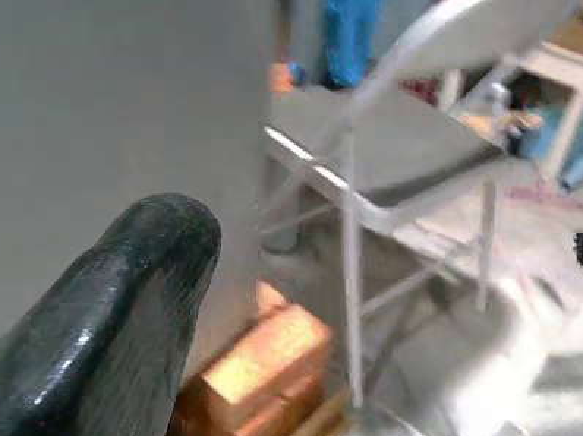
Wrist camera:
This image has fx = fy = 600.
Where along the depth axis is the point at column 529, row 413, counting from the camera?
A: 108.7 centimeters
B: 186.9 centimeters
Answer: A: 108.7 centimeters
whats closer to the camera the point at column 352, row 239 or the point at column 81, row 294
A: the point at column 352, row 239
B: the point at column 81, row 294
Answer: B: the point at column 81, row 294
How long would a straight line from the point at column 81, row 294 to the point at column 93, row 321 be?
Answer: 0.5 centimeters
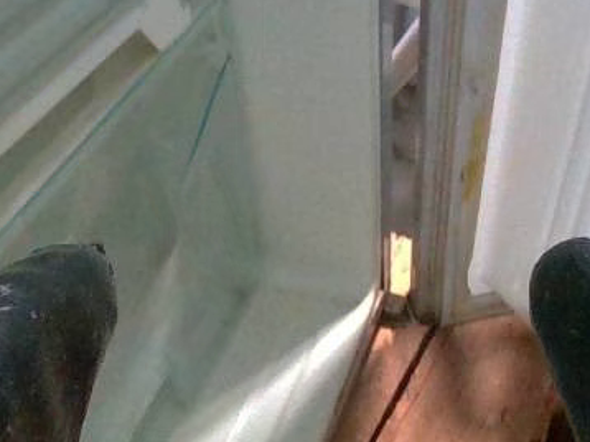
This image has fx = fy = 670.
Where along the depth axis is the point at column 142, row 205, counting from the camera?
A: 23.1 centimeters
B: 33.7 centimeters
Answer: B: 33.7 centimeters
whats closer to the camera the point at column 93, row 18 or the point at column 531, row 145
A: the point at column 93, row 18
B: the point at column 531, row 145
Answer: A: the point at column 93, row 18
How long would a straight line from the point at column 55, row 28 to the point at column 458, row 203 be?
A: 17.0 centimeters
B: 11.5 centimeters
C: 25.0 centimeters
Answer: C: 25.0 centimeters
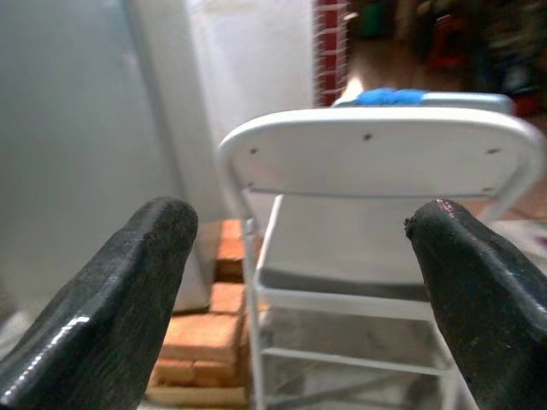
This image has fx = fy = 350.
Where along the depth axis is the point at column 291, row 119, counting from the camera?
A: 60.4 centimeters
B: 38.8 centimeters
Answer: B: 38.8 centimeters
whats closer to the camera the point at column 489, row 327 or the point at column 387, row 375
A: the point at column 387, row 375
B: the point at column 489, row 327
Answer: B: the point at column 489, row 327
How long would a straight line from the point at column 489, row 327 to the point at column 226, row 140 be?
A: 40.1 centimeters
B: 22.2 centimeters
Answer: A: 40.1 centimeters
